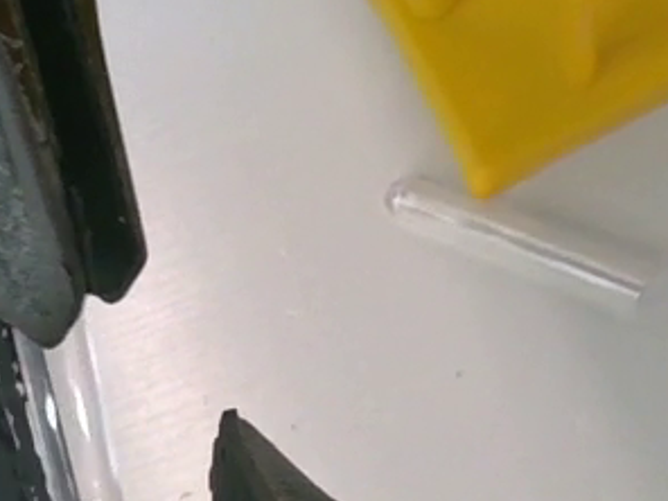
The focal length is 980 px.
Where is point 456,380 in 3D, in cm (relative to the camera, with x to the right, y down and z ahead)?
(3.5, 3.9, 30.3)

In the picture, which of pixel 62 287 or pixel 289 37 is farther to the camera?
pixel 289 37

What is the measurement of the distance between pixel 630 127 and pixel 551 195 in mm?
27

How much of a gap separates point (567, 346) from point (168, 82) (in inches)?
6.03

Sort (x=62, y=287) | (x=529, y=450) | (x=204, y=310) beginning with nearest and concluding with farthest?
(x=62, y=287), (x=529, y=450), (x=204, y=310)

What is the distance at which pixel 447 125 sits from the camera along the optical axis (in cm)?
30.4

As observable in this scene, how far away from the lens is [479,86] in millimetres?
300

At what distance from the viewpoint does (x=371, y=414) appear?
0.307 metres

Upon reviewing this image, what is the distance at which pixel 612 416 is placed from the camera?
29.3cm

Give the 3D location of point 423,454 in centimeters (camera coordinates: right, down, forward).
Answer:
(2.5, 6.1, 30.2)

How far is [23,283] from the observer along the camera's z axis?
0.463 ft

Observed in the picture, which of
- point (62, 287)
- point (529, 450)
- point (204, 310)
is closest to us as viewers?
point (62, 287)

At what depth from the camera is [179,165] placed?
0.330m

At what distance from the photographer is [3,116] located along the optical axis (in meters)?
0.131

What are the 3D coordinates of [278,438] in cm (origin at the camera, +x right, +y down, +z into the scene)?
(-1.8, 6.0, 31.1)

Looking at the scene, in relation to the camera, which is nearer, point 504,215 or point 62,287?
point 62,287

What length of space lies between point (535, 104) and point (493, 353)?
0.071m

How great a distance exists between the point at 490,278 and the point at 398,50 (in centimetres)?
7.7

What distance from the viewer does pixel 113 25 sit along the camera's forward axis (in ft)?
1.126

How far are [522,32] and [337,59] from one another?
0.057 meters

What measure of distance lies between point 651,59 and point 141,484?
7.72 inches

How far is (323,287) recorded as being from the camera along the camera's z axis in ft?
1.034
